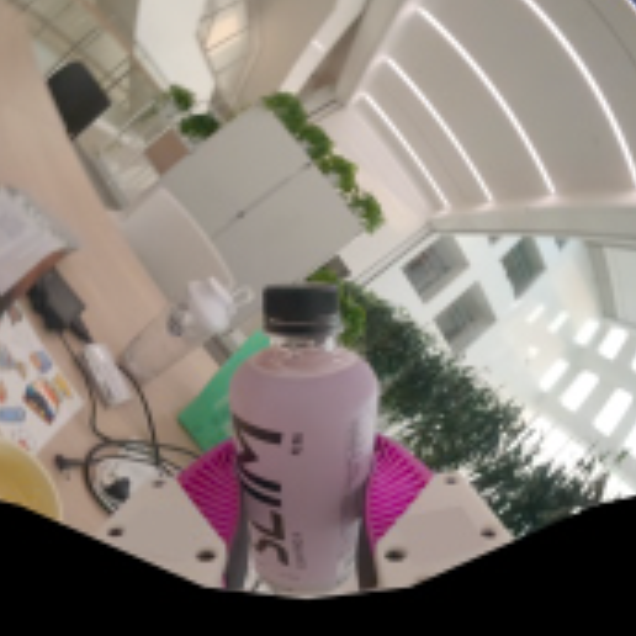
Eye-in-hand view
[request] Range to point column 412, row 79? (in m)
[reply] 5.13 meters
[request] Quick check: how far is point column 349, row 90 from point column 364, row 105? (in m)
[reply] 0.81 meters
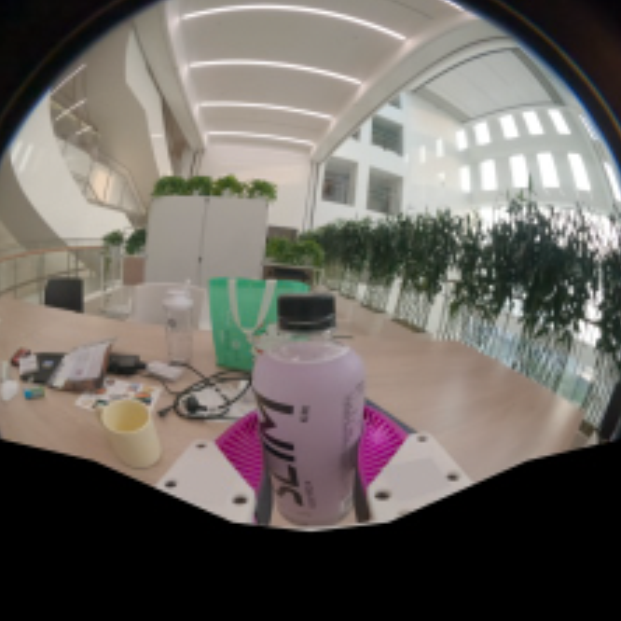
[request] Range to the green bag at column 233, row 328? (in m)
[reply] 0.65 meters
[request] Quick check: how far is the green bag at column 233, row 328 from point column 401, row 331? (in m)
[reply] 2.68 meters
